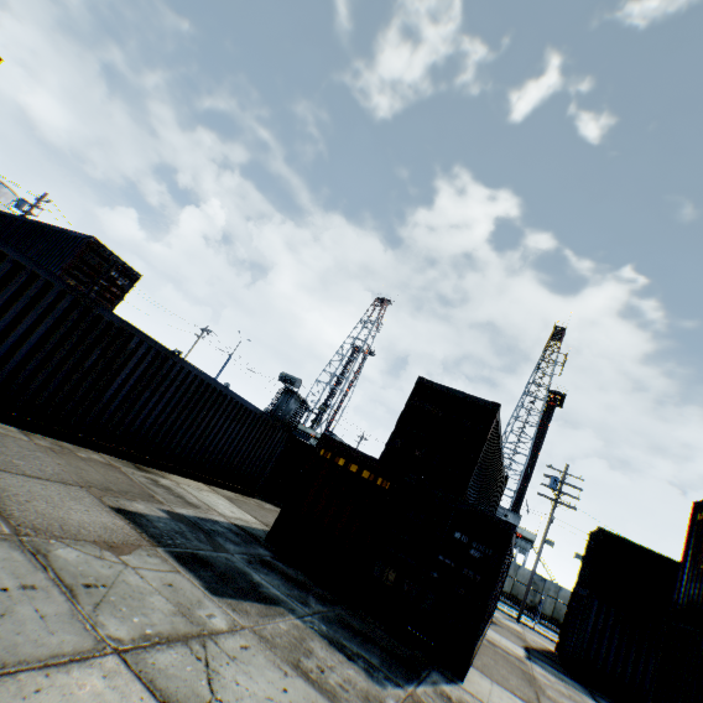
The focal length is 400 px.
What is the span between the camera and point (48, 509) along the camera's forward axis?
5526 millimetres

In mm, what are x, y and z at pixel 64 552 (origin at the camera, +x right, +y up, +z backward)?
(-3228, -2283, -4643)

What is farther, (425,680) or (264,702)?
(425,680)

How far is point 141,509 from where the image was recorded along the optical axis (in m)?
7.53

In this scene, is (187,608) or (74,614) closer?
(74,614)

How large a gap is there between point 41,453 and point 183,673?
5.98 m

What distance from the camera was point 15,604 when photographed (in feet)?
11.3

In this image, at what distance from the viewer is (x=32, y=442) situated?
26.6 feet

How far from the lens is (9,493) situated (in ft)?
17.7

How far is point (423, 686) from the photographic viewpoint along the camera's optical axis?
618 cm

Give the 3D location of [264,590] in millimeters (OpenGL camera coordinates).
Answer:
(-1430, -3989, -6663)

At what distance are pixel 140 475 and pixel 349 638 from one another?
251 inches

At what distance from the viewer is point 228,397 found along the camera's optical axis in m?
13.2

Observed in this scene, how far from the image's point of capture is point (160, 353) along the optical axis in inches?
423

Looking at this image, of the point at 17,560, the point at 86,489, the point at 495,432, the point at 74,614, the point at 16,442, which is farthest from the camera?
the point at 495,432

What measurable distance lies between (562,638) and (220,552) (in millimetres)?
19178

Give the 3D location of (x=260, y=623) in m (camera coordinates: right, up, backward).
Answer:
(-1.21, -3.68, -5.42)

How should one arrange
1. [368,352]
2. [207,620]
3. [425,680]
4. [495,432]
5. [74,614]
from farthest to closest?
1. [368,352]
2. [495,432]
3. [425,680]
4. [207,620]
5. [74,614]

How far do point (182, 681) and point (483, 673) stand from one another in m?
7.86

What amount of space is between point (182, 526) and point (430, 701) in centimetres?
514

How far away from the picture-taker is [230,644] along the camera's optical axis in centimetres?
452

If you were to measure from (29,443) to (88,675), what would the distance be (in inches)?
252

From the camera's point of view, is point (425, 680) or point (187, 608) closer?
point (187, 608)
